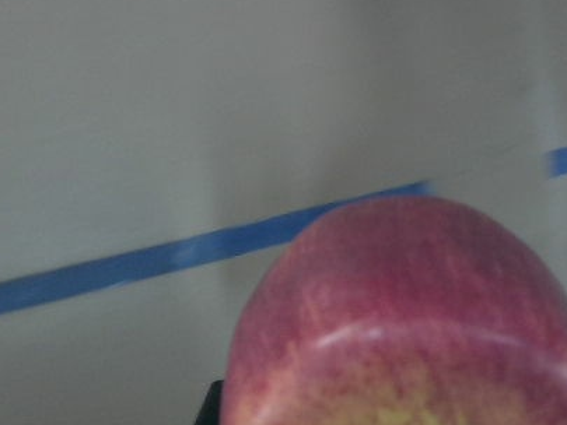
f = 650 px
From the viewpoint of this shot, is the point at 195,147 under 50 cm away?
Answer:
yes
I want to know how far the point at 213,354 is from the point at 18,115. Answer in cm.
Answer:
Estimated: 10 cm.
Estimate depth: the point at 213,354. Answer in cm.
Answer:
Close to 23 cm.
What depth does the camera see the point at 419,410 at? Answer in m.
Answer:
Depth: 0.11 m.
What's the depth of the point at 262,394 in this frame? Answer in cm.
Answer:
11 cm or so.
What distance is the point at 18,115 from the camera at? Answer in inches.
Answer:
Its depth is about 8 in.
